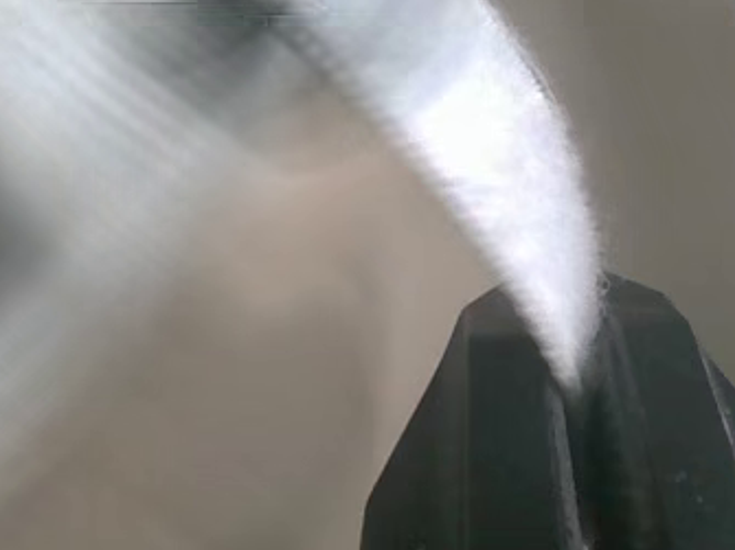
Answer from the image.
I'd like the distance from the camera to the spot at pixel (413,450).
6.8 cm

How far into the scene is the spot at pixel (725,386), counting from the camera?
6.9 cm

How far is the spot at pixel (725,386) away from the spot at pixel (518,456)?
2.0 cm

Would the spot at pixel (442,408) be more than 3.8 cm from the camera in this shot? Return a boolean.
true

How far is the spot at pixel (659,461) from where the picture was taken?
6.1 cm

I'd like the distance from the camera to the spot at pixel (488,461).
6.3 cm

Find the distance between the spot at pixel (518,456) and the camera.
6.3 cm

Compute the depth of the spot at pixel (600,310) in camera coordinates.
7.4 cm

